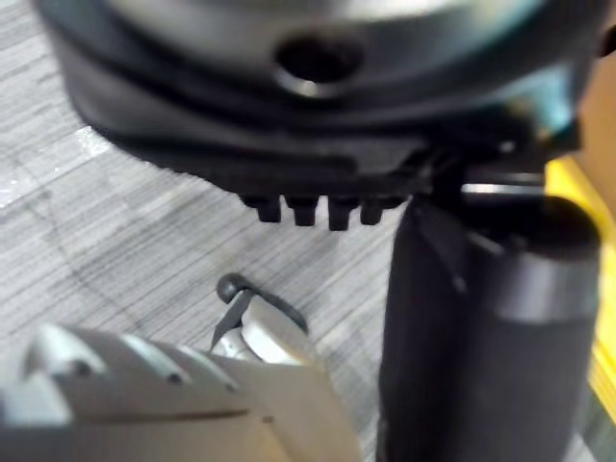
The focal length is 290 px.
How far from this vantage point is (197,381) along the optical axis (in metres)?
0.130

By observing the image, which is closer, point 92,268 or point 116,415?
point 116,415

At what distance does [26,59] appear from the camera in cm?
52.3

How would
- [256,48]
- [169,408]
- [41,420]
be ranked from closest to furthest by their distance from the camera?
[256,48], [41,420], [169,408]

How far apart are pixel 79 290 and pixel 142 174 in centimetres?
24.0

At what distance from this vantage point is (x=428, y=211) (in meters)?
0.051

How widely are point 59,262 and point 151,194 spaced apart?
7.89 inches

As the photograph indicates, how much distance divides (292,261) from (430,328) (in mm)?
547

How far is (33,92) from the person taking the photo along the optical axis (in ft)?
1.714

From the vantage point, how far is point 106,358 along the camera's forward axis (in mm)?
110

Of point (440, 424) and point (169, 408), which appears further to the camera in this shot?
point (169, 408)

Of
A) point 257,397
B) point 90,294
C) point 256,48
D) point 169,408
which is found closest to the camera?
point 256,48

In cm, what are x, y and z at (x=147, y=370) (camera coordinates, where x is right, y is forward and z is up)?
(-7.0, 11.6, -5.0)

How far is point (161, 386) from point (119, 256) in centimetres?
52.7

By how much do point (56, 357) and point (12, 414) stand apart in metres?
0.044

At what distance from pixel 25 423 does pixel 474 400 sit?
104mm

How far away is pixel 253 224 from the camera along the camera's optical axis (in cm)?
57.7

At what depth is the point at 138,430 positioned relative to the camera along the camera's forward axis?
0.291ft

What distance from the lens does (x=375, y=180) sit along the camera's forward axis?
0.053 m

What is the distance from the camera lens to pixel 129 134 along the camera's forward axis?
0.046 m

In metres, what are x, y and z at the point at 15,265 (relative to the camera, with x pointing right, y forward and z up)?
(-0.547, 0.507, -0.033)

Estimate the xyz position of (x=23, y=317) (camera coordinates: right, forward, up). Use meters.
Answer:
(-0.532, 0.506, -0.126)

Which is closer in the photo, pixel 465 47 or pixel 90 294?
pixel 465 47
